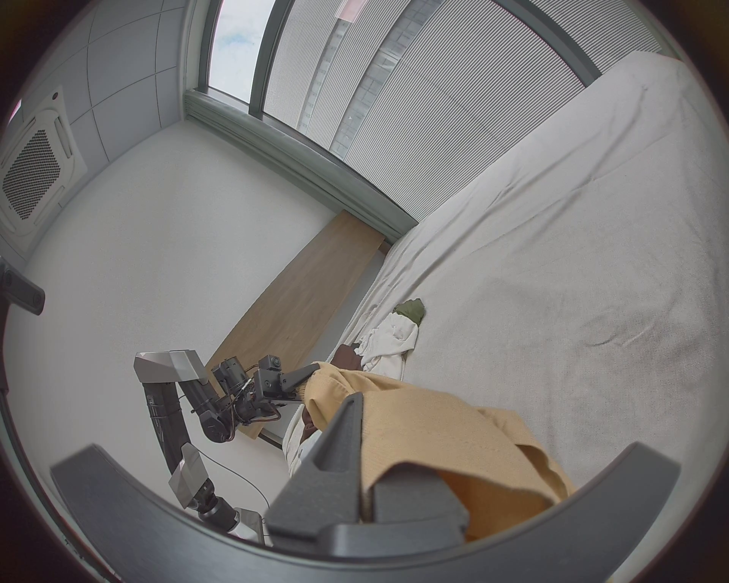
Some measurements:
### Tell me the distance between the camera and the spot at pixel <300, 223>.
131 cm, roughly.

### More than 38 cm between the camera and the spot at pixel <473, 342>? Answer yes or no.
no

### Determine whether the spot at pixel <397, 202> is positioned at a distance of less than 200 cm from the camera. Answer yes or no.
yes

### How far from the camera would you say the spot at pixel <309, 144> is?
The depth is 120 cm.

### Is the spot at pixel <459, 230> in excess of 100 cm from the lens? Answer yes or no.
no

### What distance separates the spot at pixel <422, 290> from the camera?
It's 59 cm away.

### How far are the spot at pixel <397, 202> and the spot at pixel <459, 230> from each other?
Straight line: 80 cm.

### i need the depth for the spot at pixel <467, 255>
48 cm, roughly.

